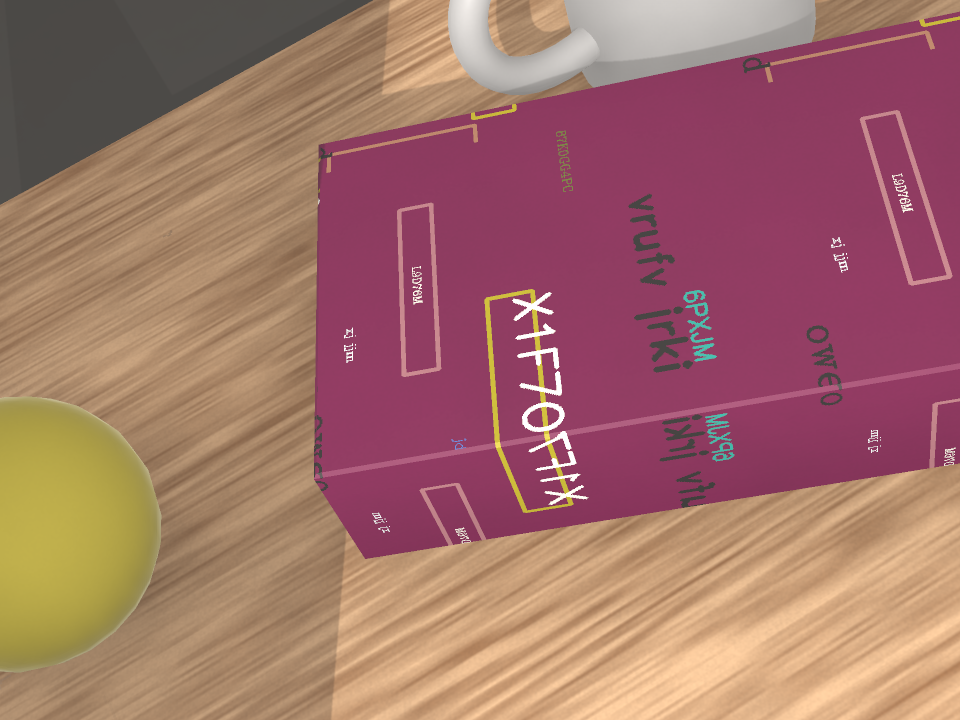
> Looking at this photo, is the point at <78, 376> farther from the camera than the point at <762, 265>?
yep
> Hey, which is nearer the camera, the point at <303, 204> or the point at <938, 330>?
point at <938, 330>
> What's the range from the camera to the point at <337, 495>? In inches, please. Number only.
12
